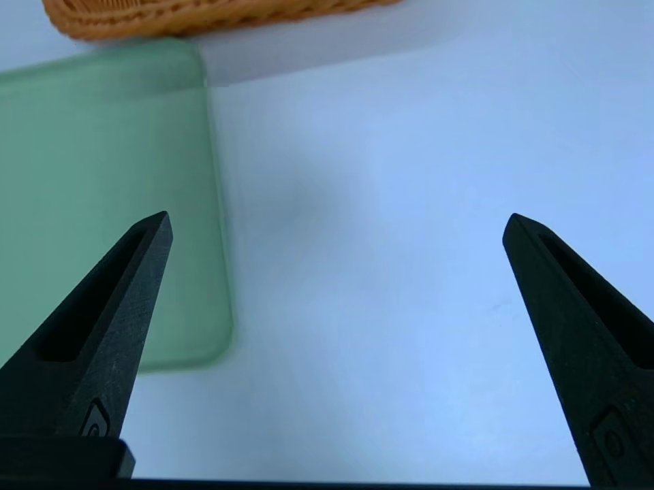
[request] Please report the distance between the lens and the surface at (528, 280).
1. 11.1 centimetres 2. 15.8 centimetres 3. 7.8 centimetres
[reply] 1. 11.1 centimetres
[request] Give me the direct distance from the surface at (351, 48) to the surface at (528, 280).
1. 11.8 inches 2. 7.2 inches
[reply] 1. 11.8 inches
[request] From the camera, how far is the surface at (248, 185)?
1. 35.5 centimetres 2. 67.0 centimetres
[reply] 1. 35.5 centimetres
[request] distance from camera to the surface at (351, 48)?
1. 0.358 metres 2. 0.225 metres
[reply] 1. 0.358 metres
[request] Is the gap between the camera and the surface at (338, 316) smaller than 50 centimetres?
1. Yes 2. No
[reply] 1. Yes
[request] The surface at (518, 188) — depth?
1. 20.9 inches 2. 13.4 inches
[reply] 2. 13.4 inches
